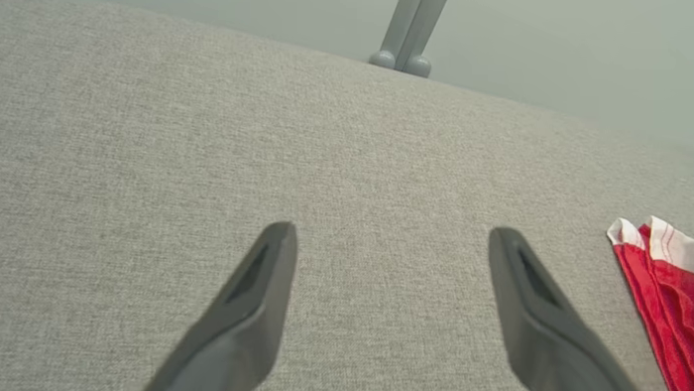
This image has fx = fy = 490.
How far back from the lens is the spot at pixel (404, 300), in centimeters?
Roughly 22.1 cm.
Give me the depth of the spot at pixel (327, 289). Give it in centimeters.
Roughly 21.2 cm.
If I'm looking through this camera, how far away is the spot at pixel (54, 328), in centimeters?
Roughly 16.8 cm.
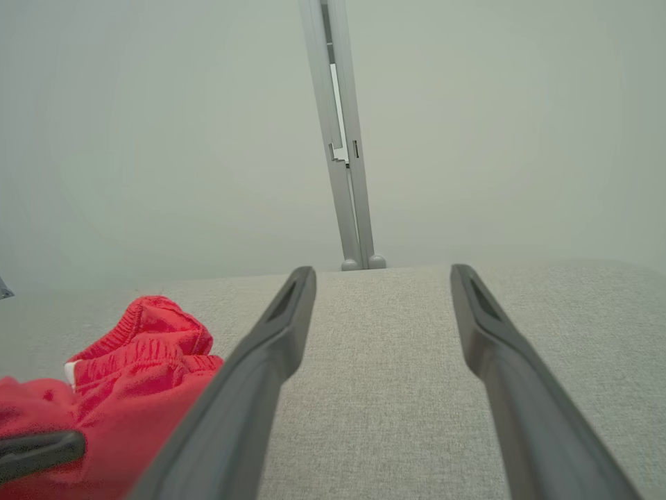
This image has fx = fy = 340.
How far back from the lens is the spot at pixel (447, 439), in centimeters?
Roughly 21.6 cm.
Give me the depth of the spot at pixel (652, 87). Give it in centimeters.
Roughly 51.5 cm.
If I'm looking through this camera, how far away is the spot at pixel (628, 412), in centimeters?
Roughly 20.6 cm.
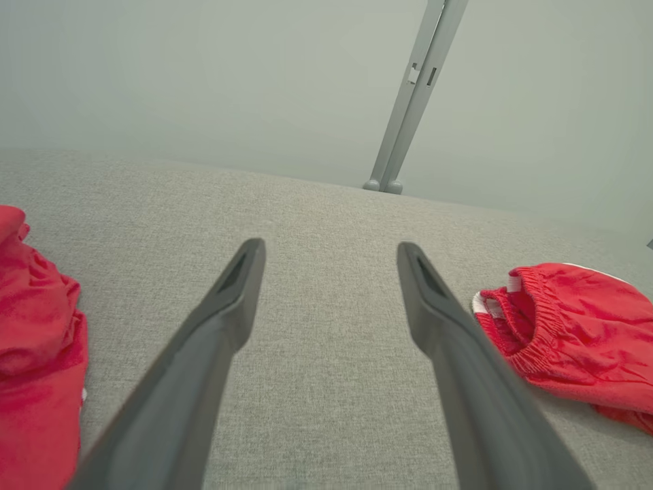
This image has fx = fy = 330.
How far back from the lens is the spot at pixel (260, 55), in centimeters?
Roughly 55.9 cm.
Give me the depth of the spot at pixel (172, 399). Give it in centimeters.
Roughly 5.9 cm.
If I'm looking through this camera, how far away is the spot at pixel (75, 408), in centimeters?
Roughly 16.1 cm.
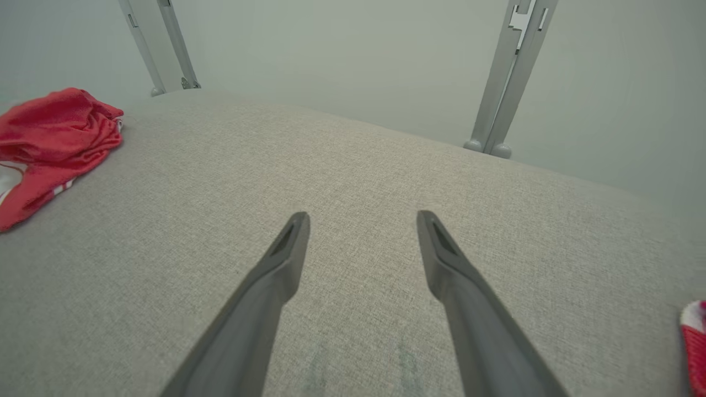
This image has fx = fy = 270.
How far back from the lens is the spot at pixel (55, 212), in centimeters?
Roughly 25.0 cm.
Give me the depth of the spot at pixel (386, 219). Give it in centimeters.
Roughly 23.1 cm.
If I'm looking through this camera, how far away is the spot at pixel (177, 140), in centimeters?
Roughly 34.1 cm.
